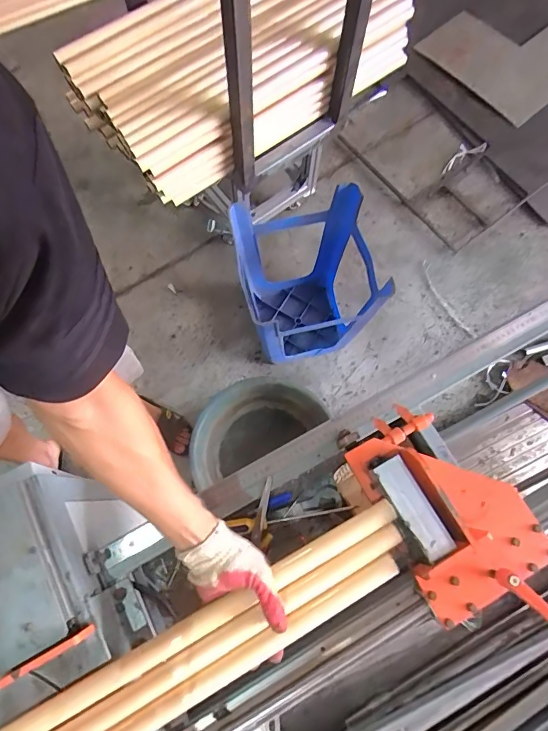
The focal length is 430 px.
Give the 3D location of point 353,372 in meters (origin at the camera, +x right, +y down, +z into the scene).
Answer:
(0.258, 0.022, 1.381)

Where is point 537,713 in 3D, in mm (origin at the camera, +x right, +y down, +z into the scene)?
(657, 869, 1064)

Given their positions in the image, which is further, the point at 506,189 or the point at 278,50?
the point at 506,189

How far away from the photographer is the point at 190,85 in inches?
37.53

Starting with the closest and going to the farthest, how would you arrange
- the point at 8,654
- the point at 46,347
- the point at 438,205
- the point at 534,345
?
the point at 46,347 < the point at 8,654 < the point at 534,345 < the point at 438,205

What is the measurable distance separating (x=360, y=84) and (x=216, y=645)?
1793 mm

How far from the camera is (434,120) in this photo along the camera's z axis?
1.849 m

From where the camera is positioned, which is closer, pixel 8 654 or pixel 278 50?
pixel 8 654

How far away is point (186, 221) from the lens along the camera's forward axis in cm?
151.8

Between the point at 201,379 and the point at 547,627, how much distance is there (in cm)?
116.1

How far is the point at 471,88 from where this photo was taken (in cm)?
173.2

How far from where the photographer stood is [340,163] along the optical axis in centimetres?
162.8

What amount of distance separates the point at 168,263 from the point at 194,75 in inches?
25.40

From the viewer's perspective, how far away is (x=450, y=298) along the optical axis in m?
1.493

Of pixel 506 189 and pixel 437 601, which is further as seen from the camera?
pixel 506 189

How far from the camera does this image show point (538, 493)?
2.200 ft

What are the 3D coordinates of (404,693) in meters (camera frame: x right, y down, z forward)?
(0.341, 0.859, 1.109)

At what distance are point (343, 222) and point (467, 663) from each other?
121.2 centimetres

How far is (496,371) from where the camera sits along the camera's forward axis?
142.7cm

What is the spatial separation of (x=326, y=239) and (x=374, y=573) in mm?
888

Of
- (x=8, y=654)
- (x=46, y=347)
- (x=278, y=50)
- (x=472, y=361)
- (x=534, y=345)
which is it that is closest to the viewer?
(x=46, y=347)

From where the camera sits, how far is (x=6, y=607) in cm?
50.4

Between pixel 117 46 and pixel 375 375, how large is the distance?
1.140 metres
